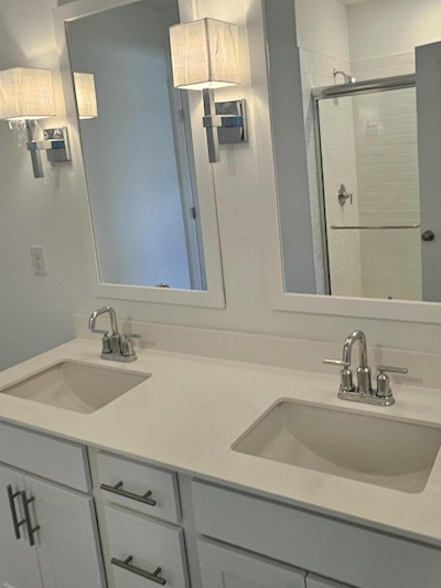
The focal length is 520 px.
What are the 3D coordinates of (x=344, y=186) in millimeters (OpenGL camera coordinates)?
(373, 322, -1529)

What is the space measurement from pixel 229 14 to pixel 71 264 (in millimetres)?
1183

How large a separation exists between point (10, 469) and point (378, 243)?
1349mm

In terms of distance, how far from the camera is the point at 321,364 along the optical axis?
163cm

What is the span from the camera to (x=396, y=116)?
1387 millimetres

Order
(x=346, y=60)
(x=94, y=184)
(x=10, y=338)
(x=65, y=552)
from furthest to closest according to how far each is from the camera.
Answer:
(x=10, y=338) → (x=94, y=184) → (x=65, y=552) → (x=346, y=60)

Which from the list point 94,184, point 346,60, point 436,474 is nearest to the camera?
point 436,474

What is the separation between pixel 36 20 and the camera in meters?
1.92

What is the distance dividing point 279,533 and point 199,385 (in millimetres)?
565

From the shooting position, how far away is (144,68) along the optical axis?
5.81 feet

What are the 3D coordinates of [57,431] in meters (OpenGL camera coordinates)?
(-0.45, -0.37, -1.51)

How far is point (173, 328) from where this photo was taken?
76.2 inches

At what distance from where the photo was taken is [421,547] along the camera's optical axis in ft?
3.37

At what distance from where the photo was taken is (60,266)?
2.22m

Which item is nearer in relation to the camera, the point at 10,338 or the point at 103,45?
the point at 103,45

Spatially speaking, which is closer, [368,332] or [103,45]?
[368,332]

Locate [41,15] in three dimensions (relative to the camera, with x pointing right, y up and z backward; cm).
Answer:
(-69, 106, -190)

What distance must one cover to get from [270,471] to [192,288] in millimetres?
800

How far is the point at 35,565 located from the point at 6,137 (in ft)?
5.25

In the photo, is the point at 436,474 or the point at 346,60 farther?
the point at 346,60

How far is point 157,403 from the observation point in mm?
1591

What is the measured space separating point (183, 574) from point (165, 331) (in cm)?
78

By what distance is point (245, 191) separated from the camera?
1.64 metres
